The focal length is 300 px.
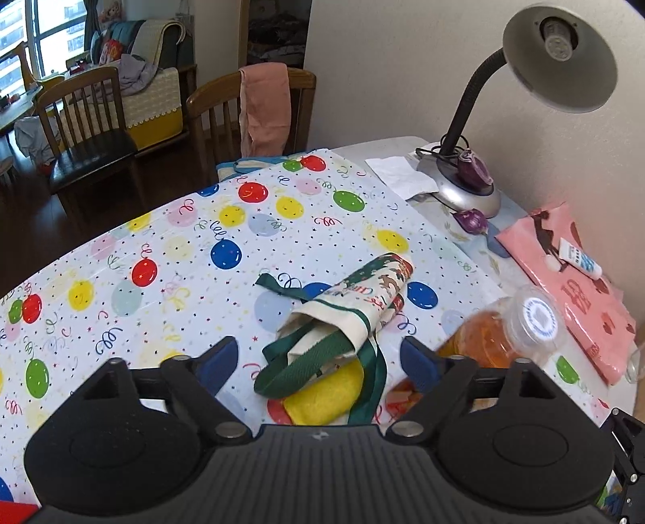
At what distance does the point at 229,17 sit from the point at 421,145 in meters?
1.555

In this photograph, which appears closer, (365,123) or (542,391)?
(542,391)

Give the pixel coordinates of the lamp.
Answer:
(560,57)

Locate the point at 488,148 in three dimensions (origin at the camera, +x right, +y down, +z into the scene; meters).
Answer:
(0.382, -0.272, 0.566)

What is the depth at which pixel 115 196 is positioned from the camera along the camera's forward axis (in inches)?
52.64

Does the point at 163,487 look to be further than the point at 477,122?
No

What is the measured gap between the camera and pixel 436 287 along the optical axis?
365 mm

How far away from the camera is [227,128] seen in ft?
2.626

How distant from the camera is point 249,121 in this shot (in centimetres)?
81.4

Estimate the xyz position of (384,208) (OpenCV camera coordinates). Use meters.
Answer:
(0.098, -0.091, 0.443)

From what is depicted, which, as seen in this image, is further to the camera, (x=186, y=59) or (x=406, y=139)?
(x=186, y=59)

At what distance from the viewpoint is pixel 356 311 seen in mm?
234

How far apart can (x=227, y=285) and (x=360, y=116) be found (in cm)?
69.5

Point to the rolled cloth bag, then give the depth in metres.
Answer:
(355, 310), 0.235 metres

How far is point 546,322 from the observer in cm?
13.0

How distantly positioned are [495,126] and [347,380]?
0.606 m

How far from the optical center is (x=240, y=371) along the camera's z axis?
27.2cm

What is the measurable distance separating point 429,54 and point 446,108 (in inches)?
5.50

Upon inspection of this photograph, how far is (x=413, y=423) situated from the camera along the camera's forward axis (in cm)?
6.0
